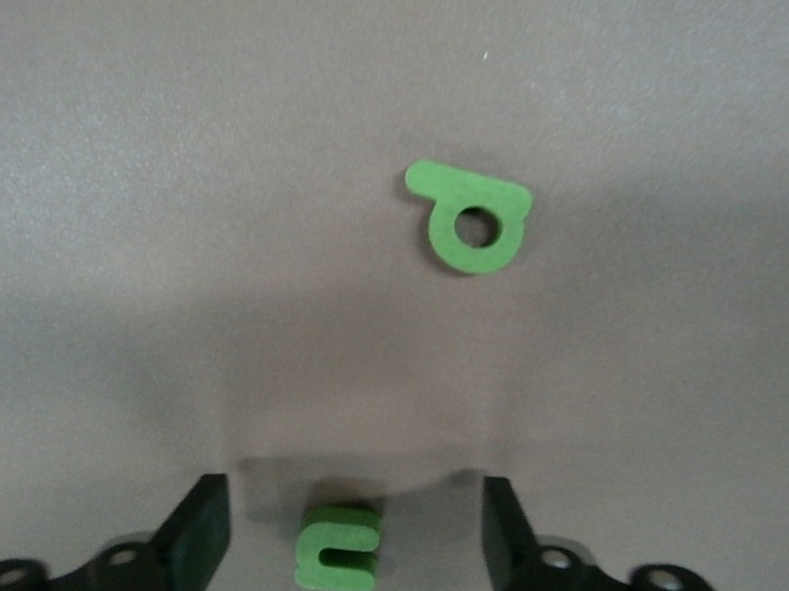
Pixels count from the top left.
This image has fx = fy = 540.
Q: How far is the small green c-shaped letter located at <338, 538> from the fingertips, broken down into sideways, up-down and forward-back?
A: Left by 0.4 cm, down by 0.1 cm and back by 1.2 cm.
